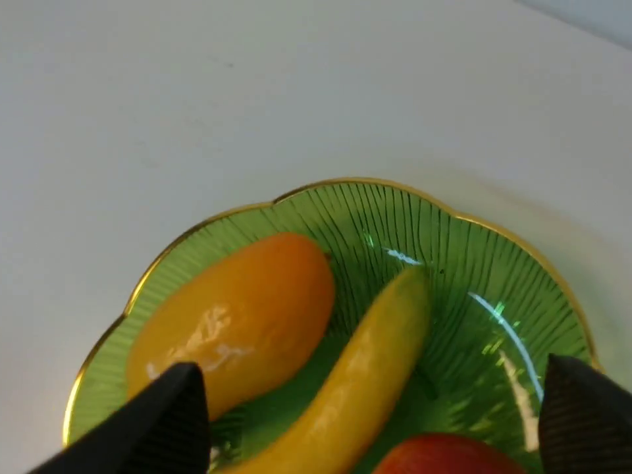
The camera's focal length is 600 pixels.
A straight line from the banana seen at (372, 395) to the surface at (445, 220) would be 9.1 cm long.
From where the picture was taken, the banana seen at (372, 395) is about 25.6 cm away.
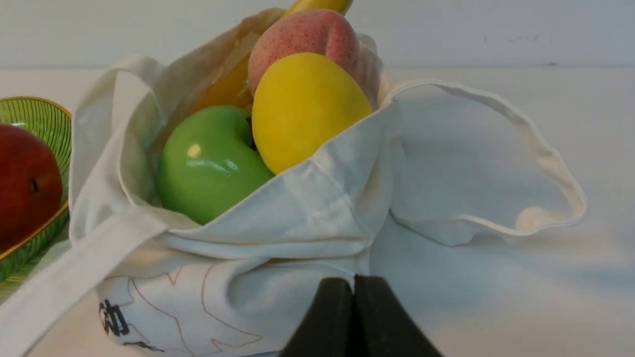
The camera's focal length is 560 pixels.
A straight line from the surface at (366, 231) to the bag seen at (273, 230) would be 3.9 cm long.
From where the picture was taken, the bag seen at (273, 230) is about 22.2 cm away.
